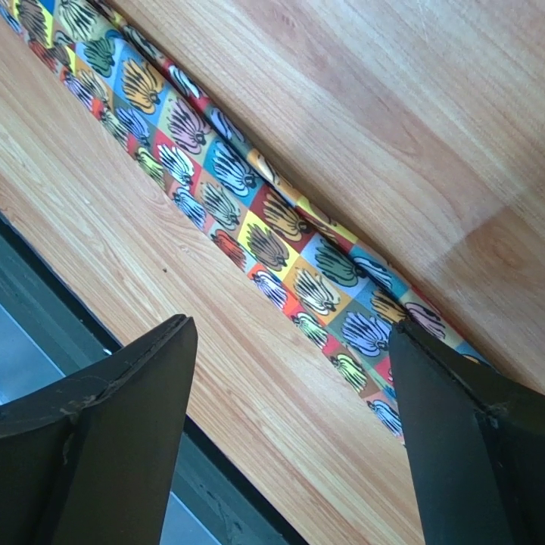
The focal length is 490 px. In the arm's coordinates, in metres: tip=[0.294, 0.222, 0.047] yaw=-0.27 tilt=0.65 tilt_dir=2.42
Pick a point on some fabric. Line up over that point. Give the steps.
Fabric: at (330, 282)
Where the gripper would land: (331, 286)
Error right in the picture: about 0.000 m
Error up in the picture: about 0.001 m
Picture right, in the arm's axes = (cos(yaw), sin(yaw)) = (cos(-0.27), sin(-0.27)) = (0.964, -0.267)
Picture up, in the arm's axes = (-sin(yaw), cos(yaw)) = (0.267, 0.964)
Move = error right * picture right + error up * picture up = 0.000 * (0.964, -0.267) + 0.001 * (0.267, 0.964) = (0.000, 0.001) m
Target = tip + move = (0.294, 0.222) + (0.000, 0.001) = (0.294, 0.223) m
Length of the move = sqrt(0.000^2 + 0.001^2) = 0.001 m
Already lined up (within 0.02 m)? 0.001 < 0.02, so yes
